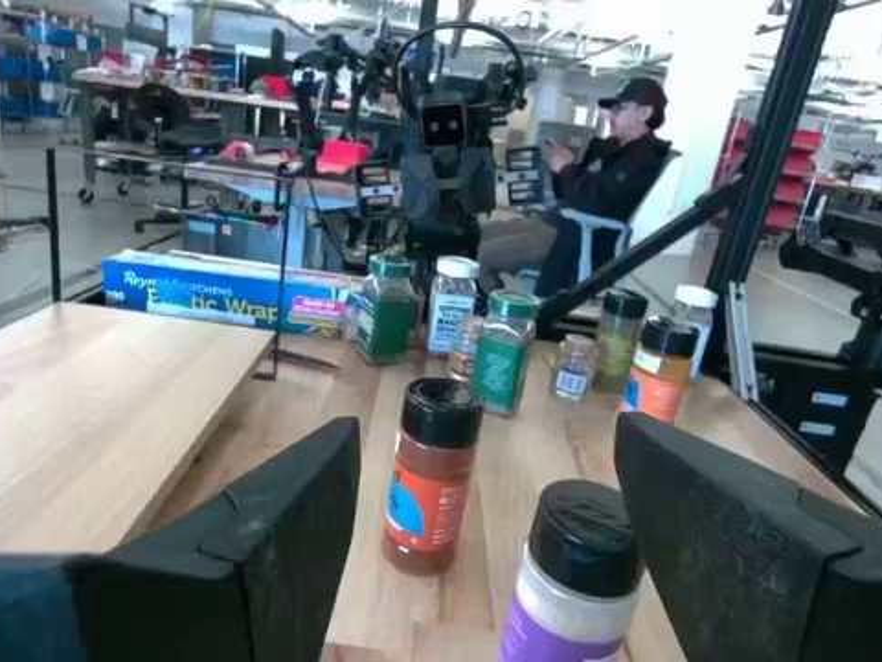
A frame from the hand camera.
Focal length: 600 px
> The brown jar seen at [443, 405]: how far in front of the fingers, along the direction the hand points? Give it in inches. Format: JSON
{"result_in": 7.1}
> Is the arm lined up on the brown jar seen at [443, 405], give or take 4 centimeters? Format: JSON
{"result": false}
